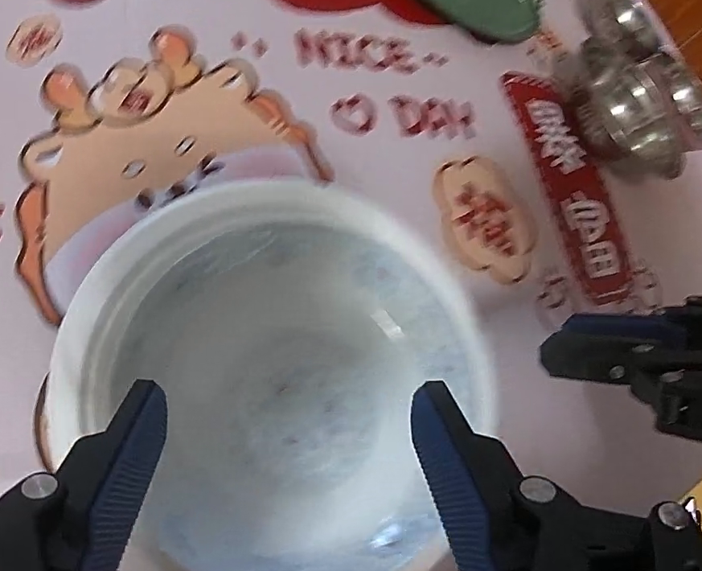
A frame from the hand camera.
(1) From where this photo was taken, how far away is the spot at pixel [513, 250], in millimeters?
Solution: approximately 332 millimeters
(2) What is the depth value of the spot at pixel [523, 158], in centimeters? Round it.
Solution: approximately 37 centimeters
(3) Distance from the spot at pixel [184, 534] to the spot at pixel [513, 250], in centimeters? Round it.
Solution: approximately 27 centimeters
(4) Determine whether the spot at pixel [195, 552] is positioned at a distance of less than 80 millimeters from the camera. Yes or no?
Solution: no
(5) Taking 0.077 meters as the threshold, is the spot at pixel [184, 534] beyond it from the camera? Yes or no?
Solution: yes
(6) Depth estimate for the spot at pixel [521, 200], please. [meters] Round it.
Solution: approximately 0.35 meters
